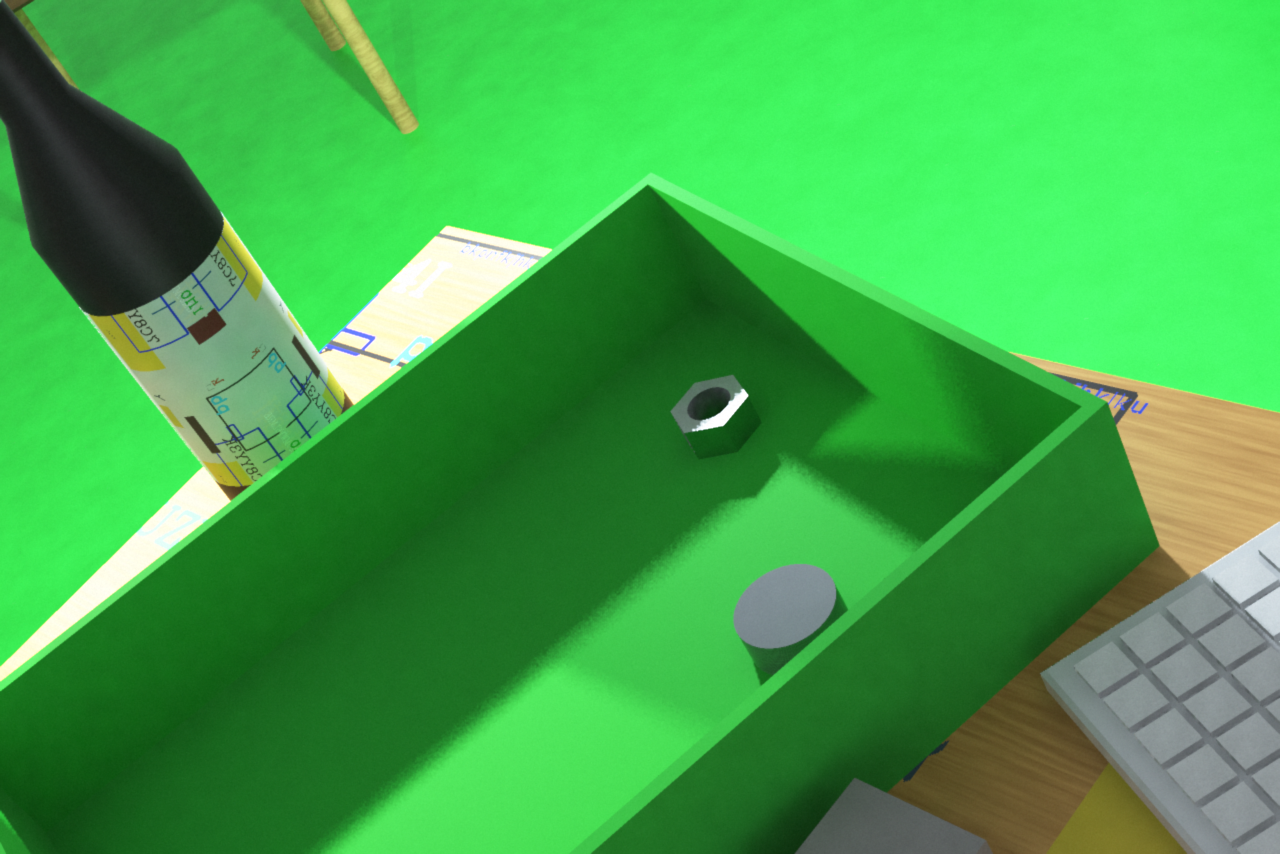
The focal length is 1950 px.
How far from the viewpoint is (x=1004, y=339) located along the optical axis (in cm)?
189.6

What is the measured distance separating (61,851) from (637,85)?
1.847 metres

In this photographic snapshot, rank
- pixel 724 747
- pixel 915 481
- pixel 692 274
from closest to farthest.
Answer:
pixel 724 747
pixel 915 481
pixel 692 274

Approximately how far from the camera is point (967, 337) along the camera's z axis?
0.726 metres

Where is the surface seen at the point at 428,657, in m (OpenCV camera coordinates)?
(-0.090, 0.099, 0.835)

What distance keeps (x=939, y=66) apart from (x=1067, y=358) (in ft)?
1.908

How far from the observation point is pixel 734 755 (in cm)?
63.8

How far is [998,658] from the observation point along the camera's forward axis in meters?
0.691

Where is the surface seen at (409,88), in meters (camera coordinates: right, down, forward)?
(-0.335, -0.492, 2.834)

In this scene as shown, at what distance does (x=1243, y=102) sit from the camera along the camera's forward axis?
6.588 ft

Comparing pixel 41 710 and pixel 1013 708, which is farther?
pixel 41 710

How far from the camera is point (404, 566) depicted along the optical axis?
88.7 centimetres

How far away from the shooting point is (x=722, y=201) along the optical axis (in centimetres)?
227.7

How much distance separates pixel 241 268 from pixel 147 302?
4.8 cm

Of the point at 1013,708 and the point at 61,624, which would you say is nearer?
the point at 1013,708

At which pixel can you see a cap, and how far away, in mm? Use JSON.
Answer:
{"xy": [786, 613], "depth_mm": 740}

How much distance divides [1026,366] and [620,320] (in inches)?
10.38

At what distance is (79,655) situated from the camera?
832mm
